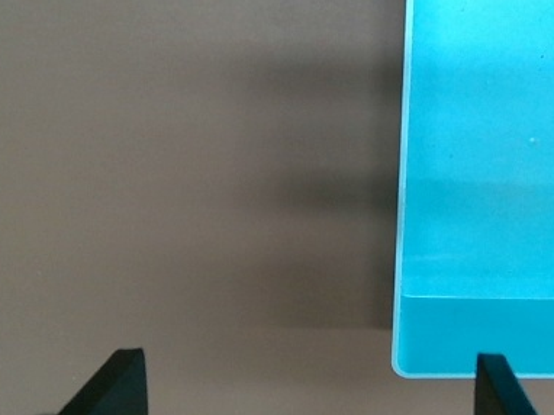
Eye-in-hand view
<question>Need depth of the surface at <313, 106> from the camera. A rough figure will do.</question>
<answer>46 centimeters</answer>
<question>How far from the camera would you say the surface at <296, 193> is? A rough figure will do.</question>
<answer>49 centimeters</answer>
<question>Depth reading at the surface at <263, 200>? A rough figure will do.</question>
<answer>49 centimeters</answer>
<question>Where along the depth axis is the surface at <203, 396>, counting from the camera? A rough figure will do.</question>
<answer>58 centimeters</answer>
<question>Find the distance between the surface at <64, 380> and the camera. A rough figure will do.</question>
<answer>59 centimeters</answer>
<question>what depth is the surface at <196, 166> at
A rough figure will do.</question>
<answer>49 centimeters</answer>
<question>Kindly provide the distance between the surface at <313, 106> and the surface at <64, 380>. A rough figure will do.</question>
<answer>37 centimeters</answer>
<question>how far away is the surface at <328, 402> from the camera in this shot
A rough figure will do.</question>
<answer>56 centimeters</answer>
